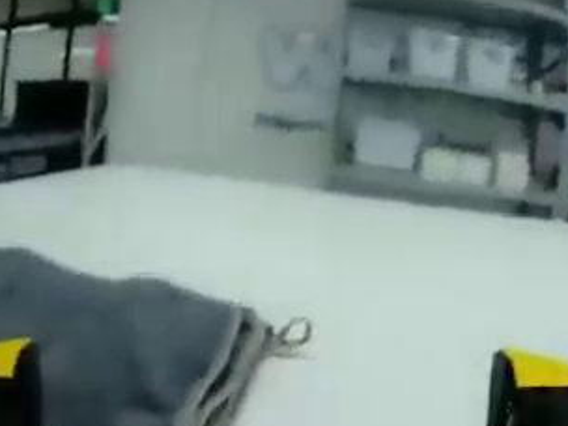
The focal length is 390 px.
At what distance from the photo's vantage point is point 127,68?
2919mm

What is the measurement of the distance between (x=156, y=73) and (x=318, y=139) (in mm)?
1401

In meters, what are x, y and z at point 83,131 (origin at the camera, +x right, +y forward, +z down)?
(-1.596, 2.830, -0.626)

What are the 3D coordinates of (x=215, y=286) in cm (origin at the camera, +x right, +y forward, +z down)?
(-8.1, 46.9, 9.0)

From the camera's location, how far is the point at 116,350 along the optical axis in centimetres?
26.0

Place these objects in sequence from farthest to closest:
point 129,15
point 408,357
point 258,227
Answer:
point 129,15 > point 258,227 > point 408,357

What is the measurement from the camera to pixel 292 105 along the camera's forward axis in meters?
2.941

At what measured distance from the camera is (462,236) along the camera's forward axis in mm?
814

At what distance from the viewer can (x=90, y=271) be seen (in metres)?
0.445

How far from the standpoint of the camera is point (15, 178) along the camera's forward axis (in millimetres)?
2183

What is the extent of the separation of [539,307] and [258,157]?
2.712 m

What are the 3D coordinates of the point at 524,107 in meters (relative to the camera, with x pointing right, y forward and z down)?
(1.886, 2.611, -0.765)

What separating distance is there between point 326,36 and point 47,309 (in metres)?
2.921

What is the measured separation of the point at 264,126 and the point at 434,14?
5.082 feet

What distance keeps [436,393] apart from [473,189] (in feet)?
7.668

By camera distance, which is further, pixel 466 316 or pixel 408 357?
pixel 466 316

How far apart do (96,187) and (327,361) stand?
0.778 m

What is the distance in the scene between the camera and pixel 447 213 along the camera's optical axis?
1052 mm

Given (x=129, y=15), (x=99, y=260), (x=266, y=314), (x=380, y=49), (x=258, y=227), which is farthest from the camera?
(x=129, y=15)

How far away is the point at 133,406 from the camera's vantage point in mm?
212

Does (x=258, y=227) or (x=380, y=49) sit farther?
(x=380, y=49)

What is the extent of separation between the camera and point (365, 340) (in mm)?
378

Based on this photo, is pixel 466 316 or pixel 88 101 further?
pixel 88 101
